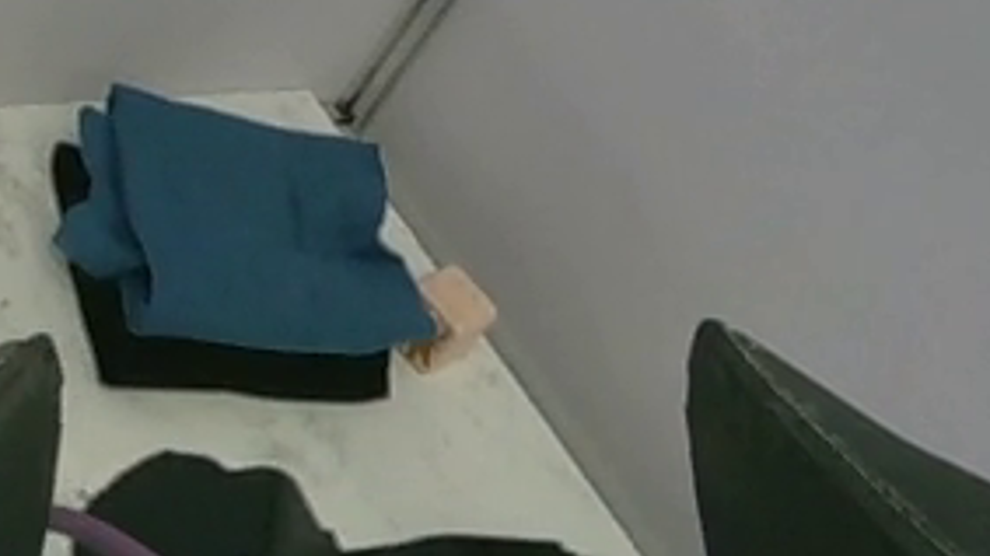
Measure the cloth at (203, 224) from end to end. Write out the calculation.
Physical size ~ 23.4 cm
Edge pixels: (86, 200), (405, 266)
Size in the image = sqrt((405 - 86)**2 + (266 - 200)**2) = 326 px
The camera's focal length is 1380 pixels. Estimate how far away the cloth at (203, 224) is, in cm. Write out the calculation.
Distance from the camera = focal length * physical size / size in the image = 1380 * 23.4 / 326 = 99.1 cm
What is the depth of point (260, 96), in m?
1.188
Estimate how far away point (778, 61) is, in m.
0.996
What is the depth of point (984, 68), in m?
0.895
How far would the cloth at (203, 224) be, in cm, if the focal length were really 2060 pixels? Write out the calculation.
Distance from the camera = focal length * physical size / size in the image = 2060 * 23.4 / 326 = 147.9 cm
